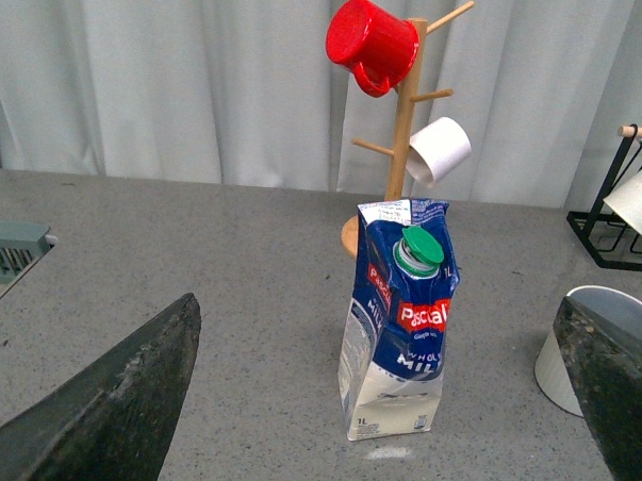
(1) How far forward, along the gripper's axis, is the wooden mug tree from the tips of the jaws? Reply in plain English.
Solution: For the fingertips to be even with the wooden mug tree, the arm must advance 40.9 cm.
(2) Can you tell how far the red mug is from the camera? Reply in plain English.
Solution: Measured from the camera, the red mug is 40.1 cm away.
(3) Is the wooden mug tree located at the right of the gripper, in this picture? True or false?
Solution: true
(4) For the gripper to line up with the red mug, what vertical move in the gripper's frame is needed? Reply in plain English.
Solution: Relative to where the jaws point in the wrist view, the red mug is 2.1 cm up.
